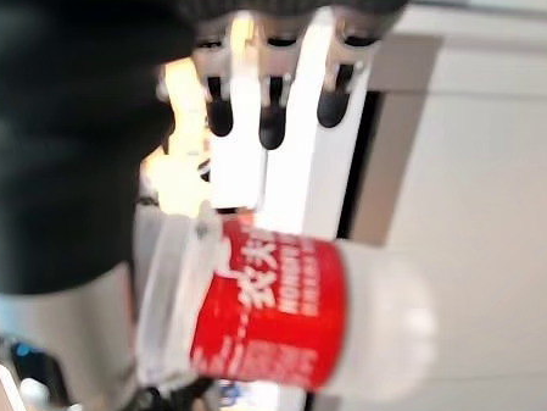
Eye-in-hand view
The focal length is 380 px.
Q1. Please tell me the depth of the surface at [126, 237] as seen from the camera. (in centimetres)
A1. 10.5cm

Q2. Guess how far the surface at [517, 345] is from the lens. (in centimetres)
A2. 61.3cm

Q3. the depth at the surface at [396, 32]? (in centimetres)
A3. 37.2cm

